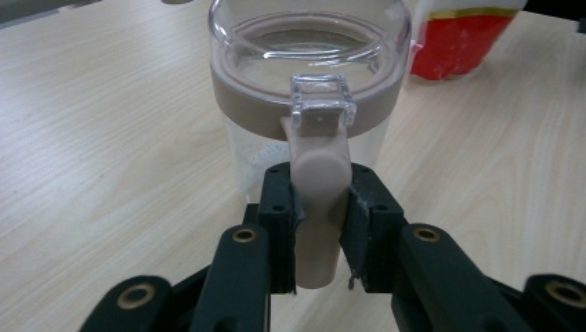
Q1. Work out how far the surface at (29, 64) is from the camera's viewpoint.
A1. 29.7 centimetres from the camera.

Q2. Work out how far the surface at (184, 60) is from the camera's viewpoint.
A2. 30.5 centimetres from the camera.

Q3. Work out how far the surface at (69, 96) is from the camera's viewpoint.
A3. 26.1 centimetres from the camera.

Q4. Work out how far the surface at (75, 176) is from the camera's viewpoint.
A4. 19.8 centimetres from the camera.

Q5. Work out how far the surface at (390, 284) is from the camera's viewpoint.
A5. 8.0 centimetres from the camera.

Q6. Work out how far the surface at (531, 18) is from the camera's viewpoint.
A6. 37.6 centimetres from the camera.

